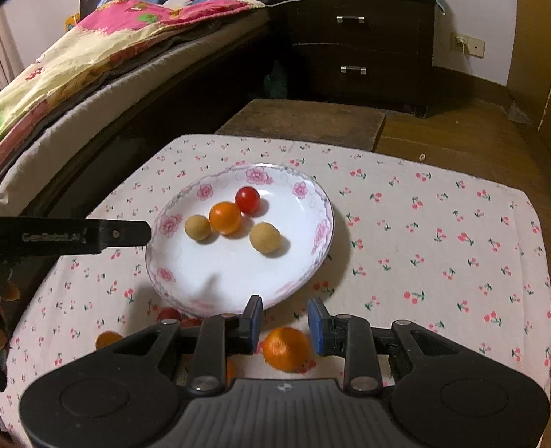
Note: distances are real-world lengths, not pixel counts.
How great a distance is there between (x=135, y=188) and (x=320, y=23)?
0.81 metres

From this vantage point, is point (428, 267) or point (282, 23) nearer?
point (428, 267)

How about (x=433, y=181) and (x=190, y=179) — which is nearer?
(x=433, y=181)

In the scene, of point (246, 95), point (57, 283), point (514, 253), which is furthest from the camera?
point (246, 95)

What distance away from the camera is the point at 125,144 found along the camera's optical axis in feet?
1.39

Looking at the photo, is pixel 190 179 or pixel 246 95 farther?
pixel 246 95

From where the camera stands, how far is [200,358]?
0.07m

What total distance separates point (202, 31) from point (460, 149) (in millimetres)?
852

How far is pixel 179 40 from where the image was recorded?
491 millimetres

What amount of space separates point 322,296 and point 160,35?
1.924 ft

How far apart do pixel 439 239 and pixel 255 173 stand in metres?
0.21

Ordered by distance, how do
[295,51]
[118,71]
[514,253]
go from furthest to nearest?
1. [295,51]
2. [118,71]
3. [514,253]

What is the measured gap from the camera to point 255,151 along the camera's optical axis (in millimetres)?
385

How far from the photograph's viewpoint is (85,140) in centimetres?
35.1

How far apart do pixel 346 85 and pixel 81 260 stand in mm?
968

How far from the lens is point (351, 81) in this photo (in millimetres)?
869

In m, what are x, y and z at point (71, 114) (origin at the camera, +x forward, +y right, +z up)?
(0.312, -0.323, 0.178)

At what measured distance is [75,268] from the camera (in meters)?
0.29

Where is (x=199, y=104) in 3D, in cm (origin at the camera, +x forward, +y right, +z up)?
(59.3, -18.5, 29.0)

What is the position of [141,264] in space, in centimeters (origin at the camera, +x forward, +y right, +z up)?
(27.9, -15.2, -4.4)

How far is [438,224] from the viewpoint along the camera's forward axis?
0.24m

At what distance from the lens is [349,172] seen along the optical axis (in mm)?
317

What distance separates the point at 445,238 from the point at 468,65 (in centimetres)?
122.7
